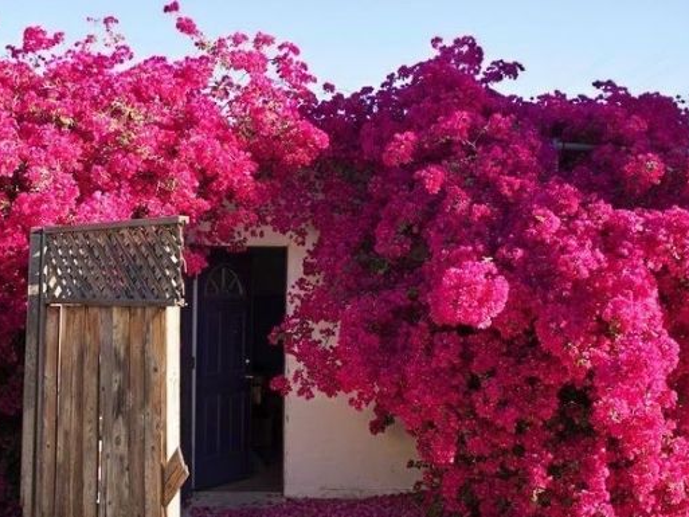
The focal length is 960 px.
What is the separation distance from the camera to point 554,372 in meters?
5.81

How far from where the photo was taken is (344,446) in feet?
26.4

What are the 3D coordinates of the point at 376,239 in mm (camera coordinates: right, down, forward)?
(237, -139, 7076)

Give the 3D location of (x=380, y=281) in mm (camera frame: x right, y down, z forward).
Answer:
(259, 163, 6878)

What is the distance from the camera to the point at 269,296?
11.1 metres

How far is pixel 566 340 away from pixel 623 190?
1562 millimetres

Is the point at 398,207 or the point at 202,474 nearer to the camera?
the point at 398,207

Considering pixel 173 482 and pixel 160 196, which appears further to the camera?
pixel 160 196

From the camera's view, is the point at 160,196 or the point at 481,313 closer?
the point at 481,313

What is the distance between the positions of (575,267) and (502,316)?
53 cm

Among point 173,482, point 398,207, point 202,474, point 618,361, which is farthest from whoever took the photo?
point 202,474

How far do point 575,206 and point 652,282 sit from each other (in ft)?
2.25

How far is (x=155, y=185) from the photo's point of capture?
697 cm

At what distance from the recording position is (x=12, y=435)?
21.9 feet

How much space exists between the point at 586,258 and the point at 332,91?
3.08 meters

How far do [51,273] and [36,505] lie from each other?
54.7 inches

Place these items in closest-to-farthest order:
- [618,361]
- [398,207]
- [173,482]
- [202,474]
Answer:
1. [173,482]
2. [618,361]
3. [398,207]
4. [202,474]

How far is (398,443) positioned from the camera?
8.10 meters

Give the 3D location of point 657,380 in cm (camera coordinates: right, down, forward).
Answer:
(179, 70, 558)

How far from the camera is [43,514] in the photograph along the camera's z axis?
18.3 ft

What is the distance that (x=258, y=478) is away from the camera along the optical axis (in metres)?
8.91

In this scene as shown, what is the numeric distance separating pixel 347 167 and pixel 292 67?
36.4 inches

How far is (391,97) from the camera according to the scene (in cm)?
784
